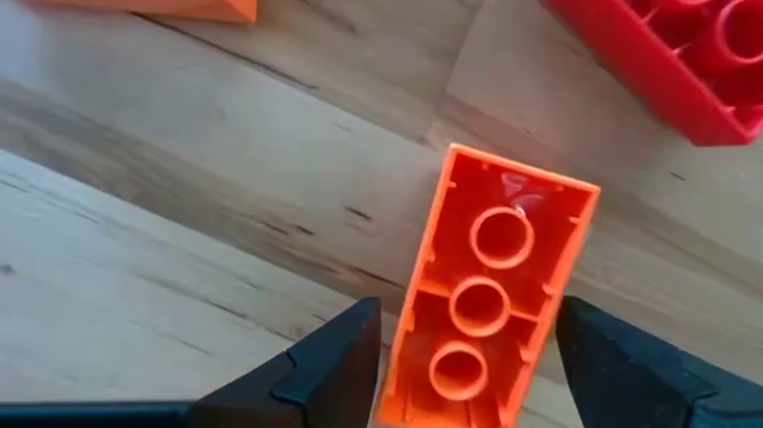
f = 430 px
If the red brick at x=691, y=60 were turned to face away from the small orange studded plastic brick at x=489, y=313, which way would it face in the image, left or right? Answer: Right.
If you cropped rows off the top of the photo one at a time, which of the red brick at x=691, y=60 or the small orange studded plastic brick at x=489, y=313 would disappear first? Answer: The red brick.
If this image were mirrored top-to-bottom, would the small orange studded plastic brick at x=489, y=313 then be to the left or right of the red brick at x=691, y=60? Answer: Left.
